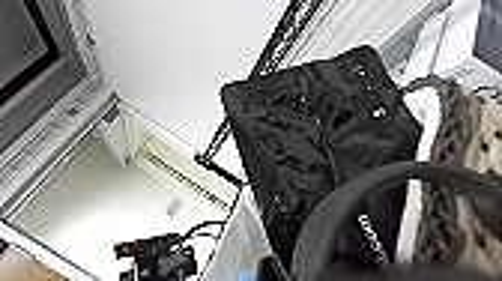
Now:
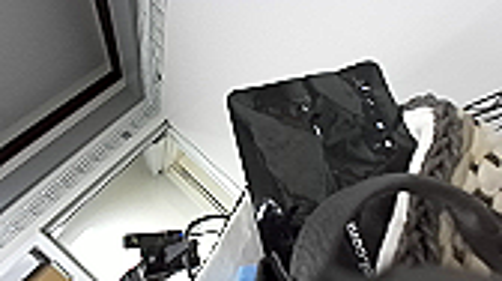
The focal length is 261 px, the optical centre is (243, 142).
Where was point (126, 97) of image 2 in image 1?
[67, 75]
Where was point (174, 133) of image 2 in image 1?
[127, 107]
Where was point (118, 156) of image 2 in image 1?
[65, 135]
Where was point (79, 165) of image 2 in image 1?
[27, 146]
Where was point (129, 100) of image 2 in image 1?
[71, 78]
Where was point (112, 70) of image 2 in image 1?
[47, 50]
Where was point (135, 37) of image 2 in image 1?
out of view
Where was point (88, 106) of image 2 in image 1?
[26, 87]
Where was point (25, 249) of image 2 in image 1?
out of view
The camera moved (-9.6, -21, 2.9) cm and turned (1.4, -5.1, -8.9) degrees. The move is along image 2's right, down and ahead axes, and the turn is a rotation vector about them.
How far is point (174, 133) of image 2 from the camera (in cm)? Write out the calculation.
In image 1: (127, 107)
Lens distortion: small
Corrected for the turn = (127, 107) rotated by (-1.4, 5.1, 8.9) degrees = (160, 99)
Shift in y = 99 - 133 = -34 px
Pixels from centre = 99 - 142 = -43 px
Depth = (focal length * move down - pixels from centre * move ahead) / shift = (261 * (-21) - (-43) * 2.9) / (-34) = (-5481 - (-124.7)) / (-34) = -5356.3 / (-34) = 157.5 cm
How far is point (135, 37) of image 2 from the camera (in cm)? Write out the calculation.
In image 1: out of view, so can't triangulate
Depth ≈ 105.3 cm
